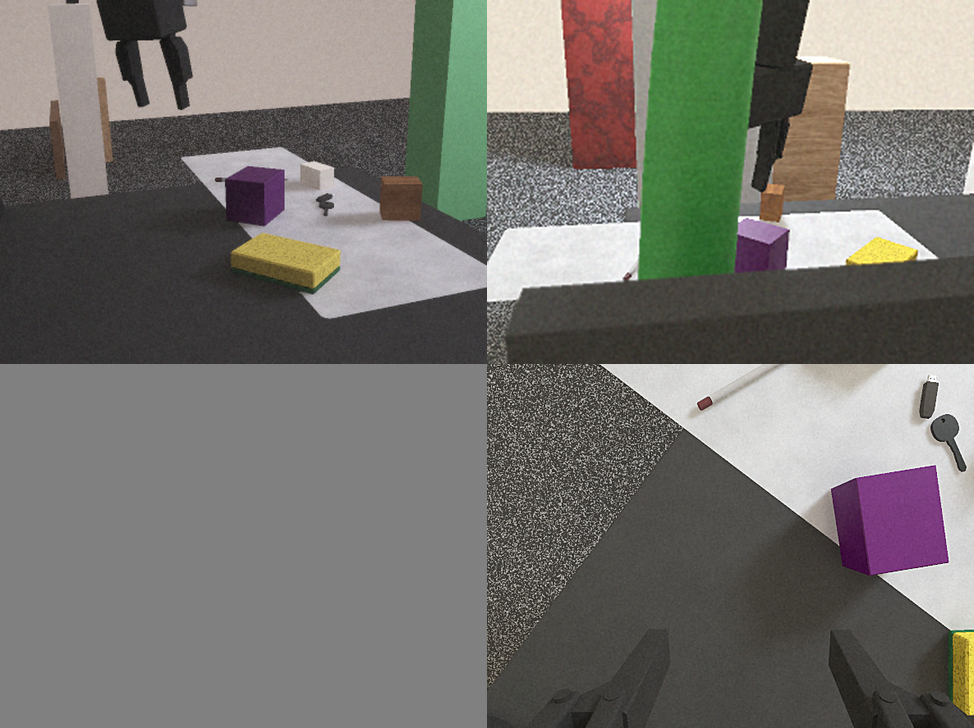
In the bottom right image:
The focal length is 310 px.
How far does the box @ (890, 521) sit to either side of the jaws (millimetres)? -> right 106 millimetres
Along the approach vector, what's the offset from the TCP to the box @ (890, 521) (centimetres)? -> 11.2 centimetres
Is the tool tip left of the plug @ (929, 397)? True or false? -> true
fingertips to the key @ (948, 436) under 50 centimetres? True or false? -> true
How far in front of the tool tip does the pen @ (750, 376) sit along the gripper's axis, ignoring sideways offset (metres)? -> 0.190 metres
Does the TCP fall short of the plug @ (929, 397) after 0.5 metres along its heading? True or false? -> false
